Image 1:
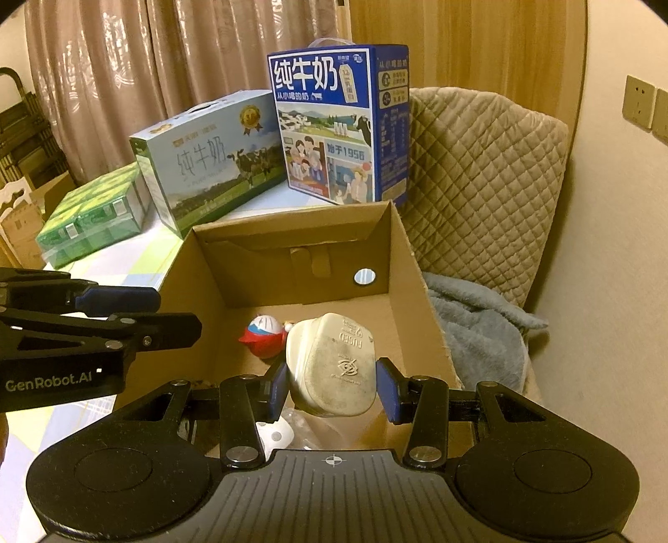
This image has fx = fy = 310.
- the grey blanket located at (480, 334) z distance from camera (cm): 58.9
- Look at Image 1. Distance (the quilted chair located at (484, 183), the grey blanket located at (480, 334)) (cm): 30.4
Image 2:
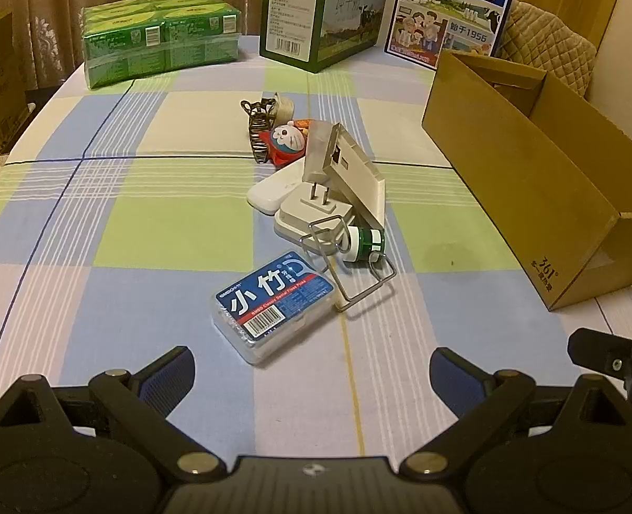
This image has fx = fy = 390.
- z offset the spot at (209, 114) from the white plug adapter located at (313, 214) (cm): 14.6
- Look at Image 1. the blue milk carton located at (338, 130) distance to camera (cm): 43.5
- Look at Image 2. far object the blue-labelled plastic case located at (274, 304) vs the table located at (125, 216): table
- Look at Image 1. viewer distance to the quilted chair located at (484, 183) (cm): 53.9
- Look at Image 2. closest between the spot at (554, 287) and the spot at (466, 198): spot at (554, 287)
